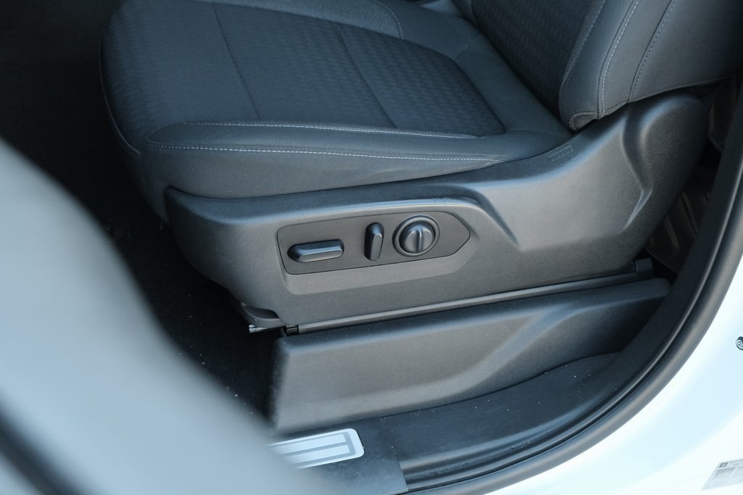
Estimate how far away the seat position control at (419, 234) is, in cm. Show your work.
Opposite edges: (394, 236), (437, 236)
True size ≈ 4.8 cm
Size in the image = 437 - 394 = 43 px
Focal length ≈ 1150 px
Depth = focal length * true size / size in the image = 1150 * 4.8 / 43 = 128.4 cm
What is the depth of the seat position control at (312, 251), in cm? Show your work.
Opposite edges: (288, 255), (343, 248)
True size ≈ 6.1 cm
Size in the image = sqrt((343 - 288)^2 + (255 - 248)^2) = 55 px
Depth = focal length * true size / size in the image = 1150 * 6.1 / 55 = 127.5 cm
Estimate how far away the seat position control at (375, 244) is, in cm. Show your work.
Opposite edges: (376, 222), (372, 261)
True size ≈ 4.3 cm
Size in the image = sqrt((376 - 372)^2 + (261 - 222)^2) = 39 px
Depth = focal length * true size / size in the image = 1150 * 4.3 / 39 = 126.8 cm
